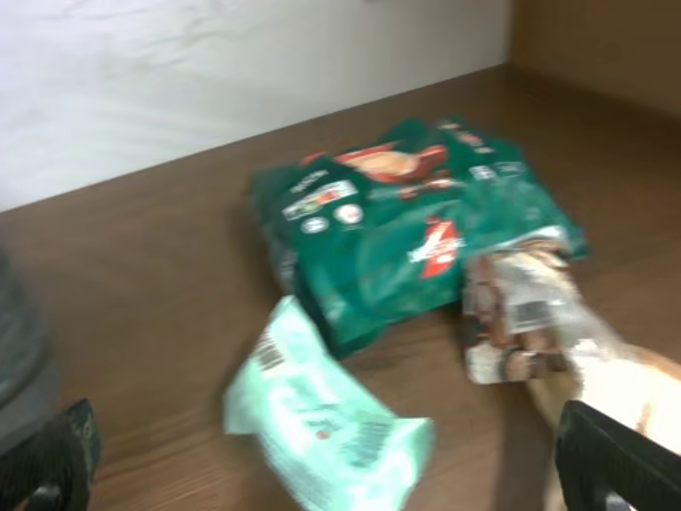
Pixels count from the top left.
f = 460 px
Suppose the mint packet @ x=325, y=418 leans over sideways onto the brown-and-beige packet @ x=524, y=307. Which side of the mint packet @ x=325, y=418 should be propped, right or left, camera's view?
Answer:
right
Suppose the picture is reflected across a vertical line. Would the mint packet @ x=325, y=418 then sit to the left or right of the brown-and-beige packet @ x=524, y=307?
Answer:
right
